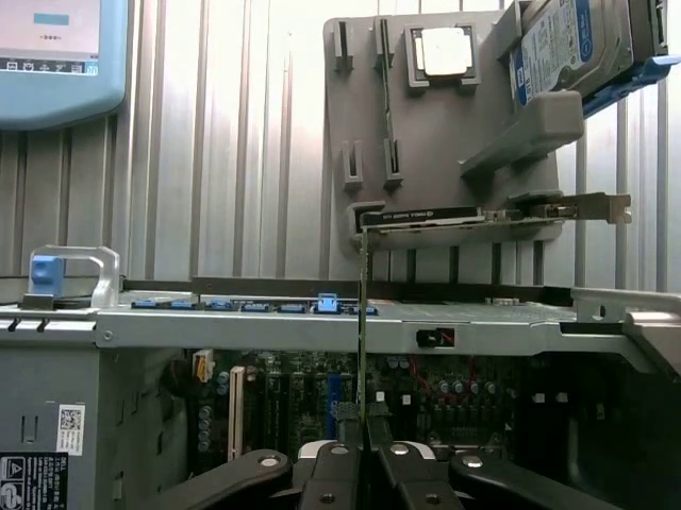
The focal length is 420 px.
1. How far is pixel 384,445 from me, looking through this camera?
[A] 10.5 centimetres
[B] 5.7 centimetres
A
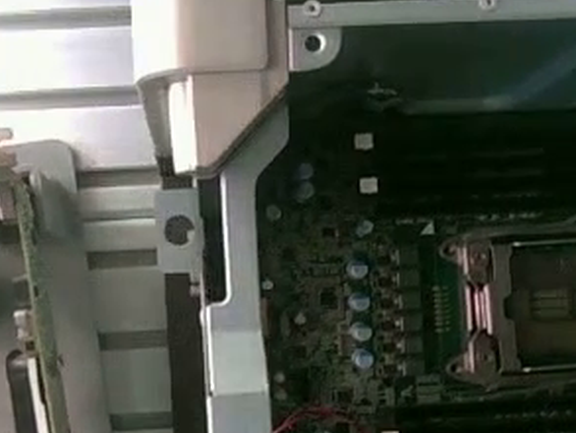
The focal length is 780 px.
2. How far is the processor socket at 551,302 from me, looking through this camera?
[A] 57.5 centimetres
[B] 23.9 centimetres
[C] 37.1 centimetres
C
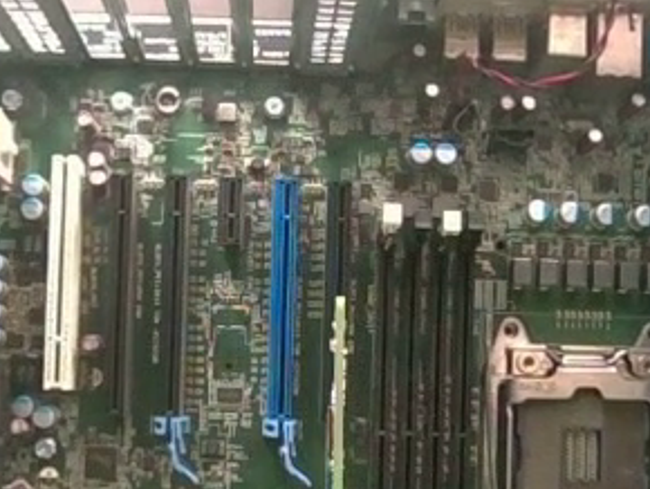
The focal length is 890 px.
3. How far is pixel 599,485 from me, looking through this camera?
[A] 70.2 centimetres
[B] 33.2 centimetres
B
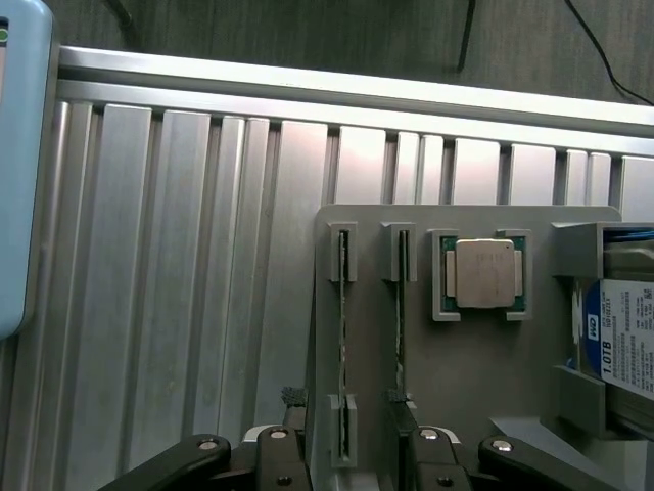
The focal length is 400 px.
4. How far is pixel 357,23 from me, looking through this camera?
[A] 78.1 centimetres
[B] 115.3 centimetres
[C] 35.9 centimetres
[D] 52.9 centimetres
B
